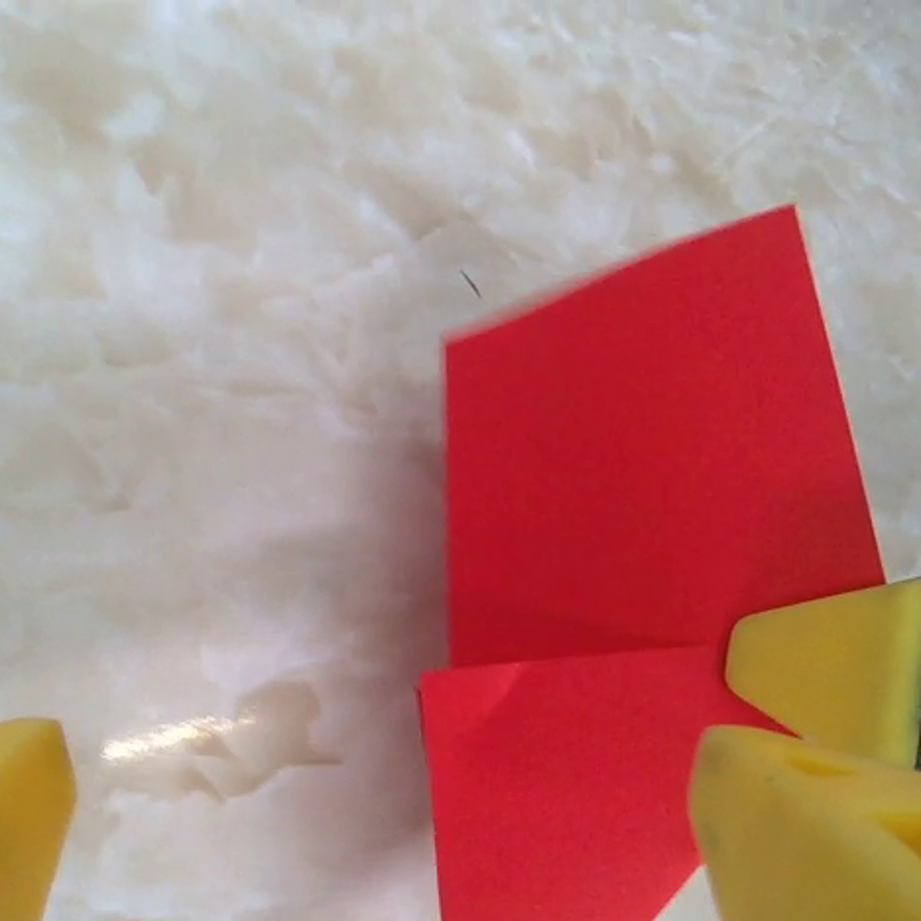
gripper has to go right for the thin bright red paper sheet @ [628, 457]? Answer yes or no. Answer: yes
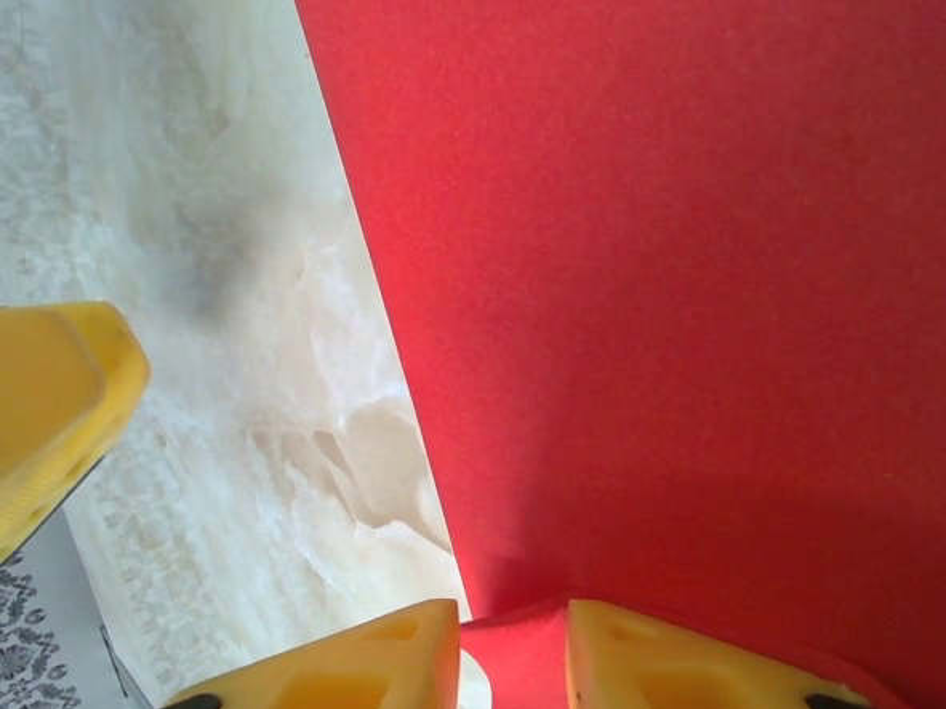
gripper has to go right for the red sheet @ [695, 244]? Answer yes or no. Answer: yes
